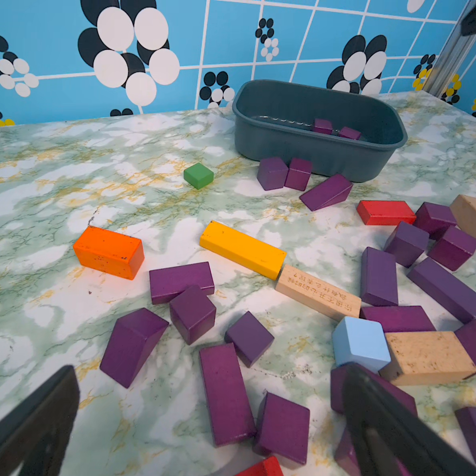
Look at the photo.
I'm aiming for the long purple brick @ (233, 427): left or right from here?
=> right
The yellow bar @ (241, 248), relative to the gripper: left side or right side?
=> right
How far ahead, along the approach direction, is the light-blue cube @ (358, 338) from the gripper fingers?
=> about 9.1cm
To get my fingers lined up with the orange block @ (109, 252), which way and how far do I move sideways?
=> left: 9.0cm
How far laterally do the gripper fingers have to travel to be aligned with the light-blue cube @ (358, 338)?
=> right: 12.2cm
